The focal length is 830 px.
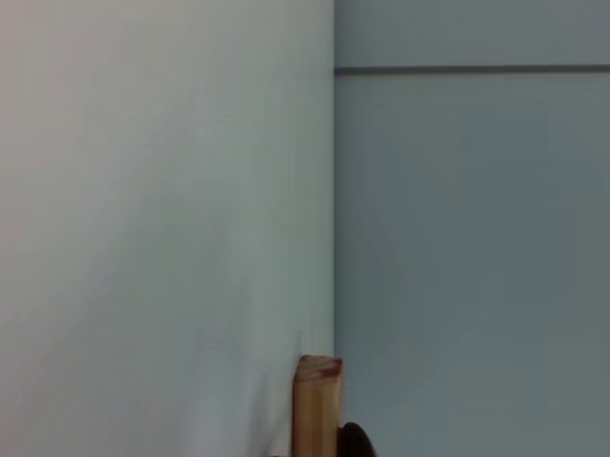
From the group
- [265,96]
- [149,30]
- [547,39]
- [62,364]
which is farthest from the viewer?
[547,39]

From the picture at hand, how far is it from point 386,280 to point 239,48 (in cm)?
31.8

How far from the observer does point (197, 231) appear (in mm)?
150

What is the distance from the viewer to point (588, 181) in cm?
46.5

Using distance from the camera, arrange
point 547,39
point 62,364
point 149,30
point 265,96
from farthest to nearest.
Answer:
point 547,39
point 265,96
point 149,30
point 62,364

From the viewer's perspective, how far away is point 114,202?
10.5 cm

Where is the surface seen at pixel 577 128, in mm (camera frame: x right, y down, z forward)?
(146, -53, 460)

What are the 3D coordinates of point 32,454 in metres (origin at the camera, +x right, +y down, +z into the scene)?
(-0.027, 0.022, 0.081)

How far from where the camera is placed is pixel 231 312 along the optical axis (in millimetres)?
183

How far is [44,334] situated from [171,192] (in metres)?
0.052

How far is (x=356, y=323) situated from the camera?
50.6 cm

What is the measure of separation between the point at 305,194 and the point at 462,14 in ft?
0.578

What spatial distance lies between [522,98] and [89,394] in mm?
402

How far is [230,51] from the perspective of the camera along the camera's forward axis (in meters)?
0.179

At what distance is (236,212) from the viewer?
7.40 inches

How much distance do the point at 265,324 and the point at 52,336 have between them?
151 mm

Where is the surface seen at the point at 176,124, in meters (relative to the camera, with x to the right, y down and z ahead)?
(-0.021, -0.017, 0.135)

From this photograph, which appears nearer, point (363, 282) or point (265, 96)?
point (265, 96)

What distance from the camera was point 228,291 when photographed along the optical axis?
7.07 inches

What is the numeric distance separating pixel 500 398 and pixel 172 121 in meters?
0.419

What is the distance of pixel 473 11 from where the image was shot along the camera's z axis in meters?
0.457

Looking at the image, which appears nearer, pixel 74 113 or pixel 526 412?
pixel 74 113

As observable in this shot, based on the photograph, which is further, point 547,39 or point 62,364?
point 547,39
